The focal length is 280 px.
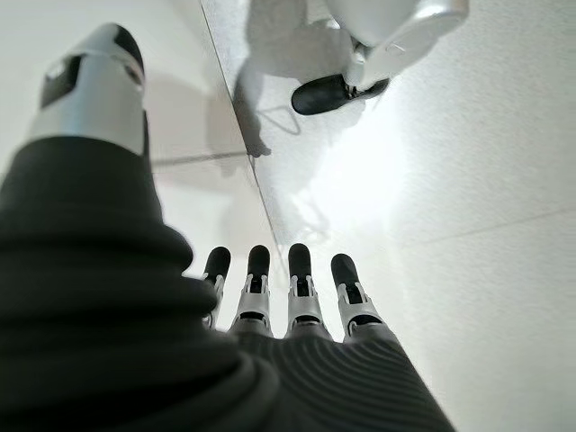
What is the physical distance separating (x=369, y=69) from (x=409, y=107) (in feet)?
0.898

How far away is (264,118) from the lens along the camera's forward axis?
58.5 centimetres

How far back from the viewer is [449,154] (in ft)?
1.812

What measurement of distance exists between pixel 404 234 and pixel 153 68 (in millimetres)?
536

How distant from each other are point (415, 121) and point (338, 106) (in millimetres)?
151

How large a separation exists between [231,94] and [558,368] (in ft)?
2.908

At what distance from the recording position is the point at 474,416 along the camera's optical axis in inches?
24.93

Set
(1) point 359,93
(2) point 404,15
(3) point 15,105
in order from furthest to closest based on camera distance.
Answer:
(1) point 359,93 > (2) point 404,15 > (3) point 15,105

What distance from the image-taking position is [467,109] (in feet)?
1.760

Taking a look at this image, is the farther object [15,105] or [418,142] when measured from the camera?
[418,142]

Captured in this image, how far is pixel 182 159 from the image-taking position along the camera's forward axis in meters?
0.292

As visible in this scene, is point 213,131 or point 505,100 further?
point 505,100

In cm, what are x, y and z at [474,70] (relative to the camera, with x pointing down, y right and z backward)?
(-23.3, 37.3, -52.5)

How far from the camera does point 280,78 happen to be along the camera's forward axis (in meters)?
0.569

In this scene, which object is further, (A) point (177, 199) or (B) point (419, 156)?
(B) point (419, 156)

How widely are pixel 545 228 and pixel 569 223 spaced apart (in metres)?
0.041

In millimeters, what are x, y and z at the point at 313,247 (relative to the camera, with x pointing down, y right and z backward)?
(105, 99, -617)

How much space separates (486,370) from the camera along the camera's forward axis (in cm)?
61.5

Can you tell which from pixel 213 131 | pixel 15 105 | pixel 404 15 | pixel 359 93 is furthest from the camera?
pixel 359 93

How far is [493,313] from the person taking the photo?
1.951 ft

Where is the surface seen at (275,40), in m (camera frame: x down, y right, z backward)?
(-0.311, 0.015, -0.561)

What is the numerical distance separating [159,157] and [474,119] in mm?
568

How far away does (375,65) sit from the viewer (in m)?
0.315
